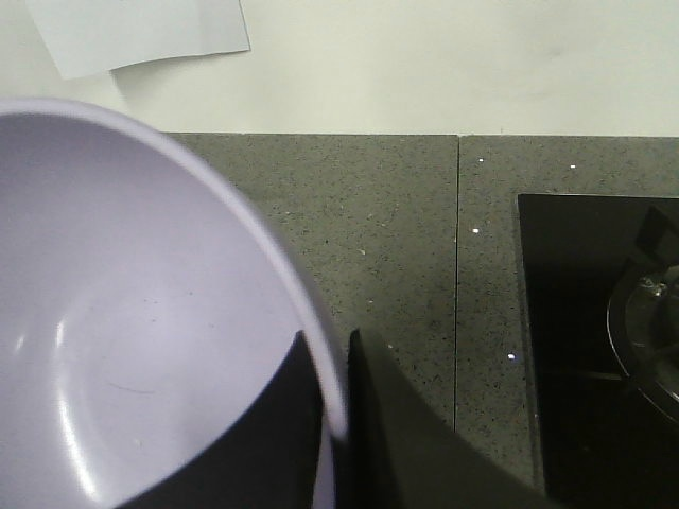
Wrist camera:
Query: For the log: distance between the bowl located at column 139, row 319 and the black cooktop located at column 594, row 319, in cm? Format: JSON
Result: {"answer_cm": 39.0}
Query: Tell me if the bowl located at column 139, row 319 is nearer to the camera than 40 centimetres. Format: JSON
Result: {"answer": true}
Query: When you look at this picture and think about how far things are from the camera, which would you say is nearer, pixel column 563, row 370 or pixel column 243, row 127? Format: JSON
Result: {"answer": "pixel column 563, row 370"}
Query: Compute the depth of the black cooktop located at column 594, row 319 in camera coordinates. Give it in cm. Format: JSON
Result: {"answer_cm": 43.5}
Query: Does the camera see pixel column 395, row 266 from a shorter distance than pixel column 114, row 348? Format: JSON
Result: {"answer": false}
